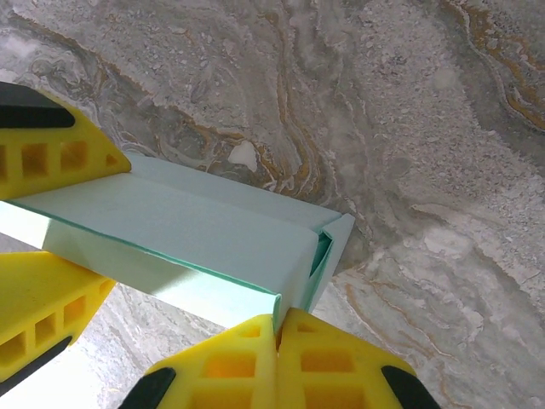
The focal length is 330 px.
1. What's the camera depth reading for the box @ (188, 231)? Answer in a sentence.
The camera is separated from the box @ (188, 231) by 9.5 cm.
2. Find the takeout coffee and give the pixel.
There isn't a takeout coffee in this view.
